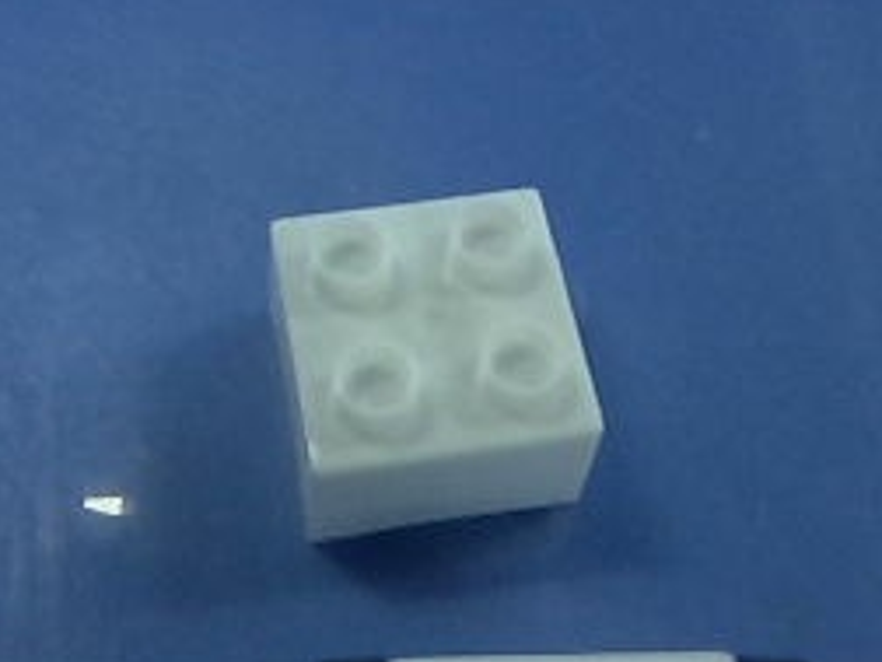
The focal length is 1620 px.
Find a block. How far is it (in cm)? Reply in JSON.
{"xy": [439, 373], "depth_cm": 17.6}
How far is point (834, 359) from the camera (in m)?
0.205
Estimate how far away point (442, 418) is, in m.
0.173
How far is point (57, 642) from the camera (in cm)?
17.6
